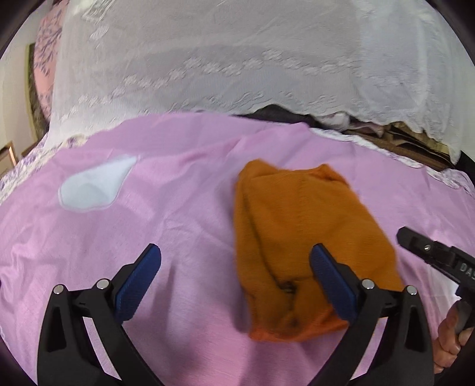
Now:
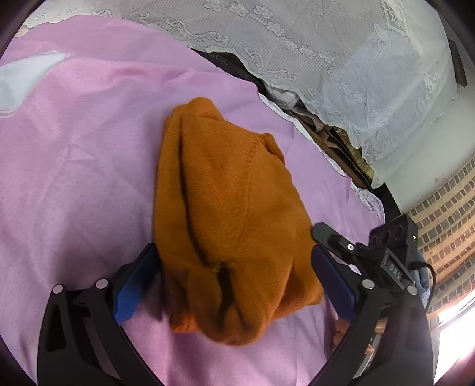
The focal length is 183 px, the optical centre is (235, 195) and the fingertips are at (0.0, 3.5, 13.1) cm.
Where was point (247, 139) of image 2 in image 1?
[296, 180]
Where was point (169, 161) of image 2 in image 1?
[240, 216]
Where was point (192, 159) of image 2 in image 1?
[255, 210]
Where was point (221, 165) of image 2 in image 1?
[278, 208]
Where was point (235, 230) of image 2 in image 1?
[296, 254]
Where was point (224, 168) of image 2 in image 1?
[281, 209]
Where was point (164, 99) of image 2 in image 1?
[229, 169]
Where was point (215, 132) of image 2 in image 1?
[269, 185]
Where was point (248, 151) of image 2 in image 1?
[298, 189]
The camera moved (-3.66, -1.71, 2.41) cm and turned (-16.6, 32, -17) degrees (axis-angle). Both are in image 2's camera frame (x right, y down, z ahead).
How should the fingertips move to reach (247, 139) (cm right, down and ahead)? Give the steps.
Match in image 1: (296, 180)
Lens distortion: small
Without the rotation = (296, 180) rotated by (16.6, -32, 17) degrees = (202, 128)
Disparity in x = 202 - 247 = -45 px
Pixels from centre = 202 - 235 = -33 px
Depth = (focal length * move right - pixels from centre * move ahead) / disparity = (183 * (-3.66) - (-33) * 2.41) / (-45) = (-669.78 - (-79.53)) / (-45) = -590.25 / (-45) = 13.1 cm
Right of the camera = (x - centre x) * depth / focal length = (247 - 235) * 13.1 / 183 = 0.9 cm
Down from the camera = (y - centre y) * depth / focal length = (139 - 195) * 13.1 / 183 = -4.0 cm
Offset = (right, down, depth) - fingertips = (0.9, -4.0, 13.1) - (0.0, 3.5, 13.1) = (0.9, -7.5, 0.0) cm
Is that point where the fingertips would close? no
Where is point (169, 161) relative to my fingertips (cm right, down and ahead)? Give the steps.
Match in image 1: (240, 216)
Lens distortion: too large to triangulate
Depth: about 12.1 cm
Right of the camera: about -4.7 cm
Down from the camera: about -2.3 cm
Offset = (right, down, depth) - fingertips = (-4.7, -2.3, 12.1) - (0.0, 3.5, 13.1) = (-4.7, -5.8, -1.0) cm
Is that point where the fingertips would close? no
